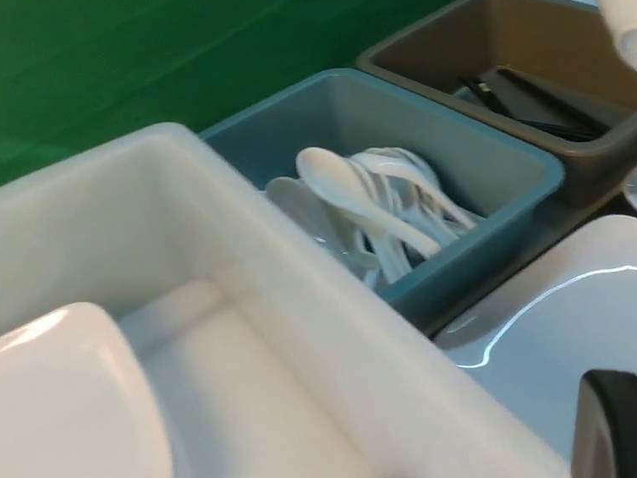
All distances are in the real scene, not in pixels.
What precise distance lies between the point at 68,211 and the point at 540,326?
37.8cm

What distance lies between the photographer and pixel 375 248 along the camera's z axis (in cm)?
60.6

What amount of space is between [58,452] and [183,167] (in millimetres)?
224

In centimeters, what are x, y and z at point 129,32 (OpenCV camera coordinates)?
(-16.0, -17.5, 65.2)

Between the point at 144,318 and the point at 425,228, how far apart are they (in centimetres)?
25.3

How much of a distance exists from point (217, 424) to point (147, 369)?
8.9cm

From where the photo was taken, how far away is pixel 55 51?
2.038 ft

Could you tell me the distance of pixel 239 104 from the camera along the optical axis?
0.761 metres

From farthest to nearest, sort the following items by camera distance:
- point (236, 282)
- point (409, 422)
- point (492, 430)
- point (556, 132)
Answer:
1. point (556, 132)
2. point (236, 282)
3. point (409, 422)
4. point (492, 430)

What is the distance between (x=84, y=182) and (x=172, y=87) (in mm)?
143

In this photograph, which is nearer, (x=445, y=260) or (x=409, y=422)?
(x=409, y=422)

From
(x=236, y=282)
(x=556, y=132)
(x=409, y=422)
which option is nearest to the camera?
(x=409, y=422)

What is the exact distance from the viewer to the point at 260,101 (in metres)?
0.775

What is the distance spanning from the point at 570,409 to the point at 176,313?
33.2 cm

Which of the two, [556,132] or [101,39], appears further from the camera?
[556,132]

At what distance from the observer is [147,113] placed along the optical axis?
700 mm

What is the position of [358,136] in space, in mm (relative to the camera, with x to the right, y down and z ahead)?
(42, -109, 806)

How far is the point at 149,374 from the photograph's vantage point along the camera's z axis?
61.9cm

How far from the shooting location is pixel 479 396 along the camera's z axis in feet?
1.242

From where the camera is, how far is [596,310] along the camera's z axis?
58.0 centimetres

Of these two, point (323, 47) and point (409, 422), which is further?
point (323, 47)

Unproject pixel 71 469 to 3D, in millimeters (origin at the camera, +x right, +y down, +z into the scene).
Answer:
(-164, 154, 524)

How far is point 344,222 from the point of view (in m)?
0.645
